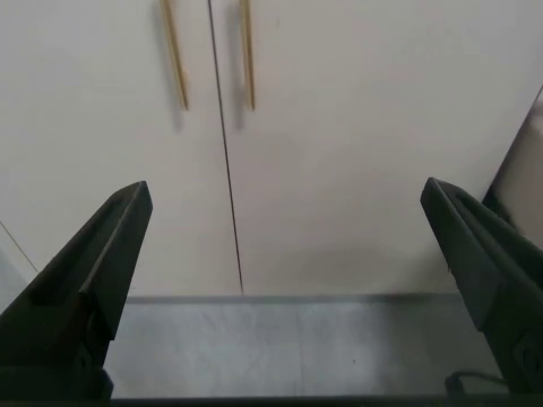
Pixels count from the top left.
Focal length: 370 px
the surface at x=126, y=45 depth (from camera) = 15.5 in
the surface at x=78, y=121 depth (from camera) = 17.9 in
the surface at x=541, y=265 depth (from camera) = 3.4 in
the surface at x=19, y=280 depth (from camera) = 26.4 in
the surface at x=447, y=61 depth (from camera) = 16.7 in
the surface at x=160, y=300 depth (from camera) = 32.4 in
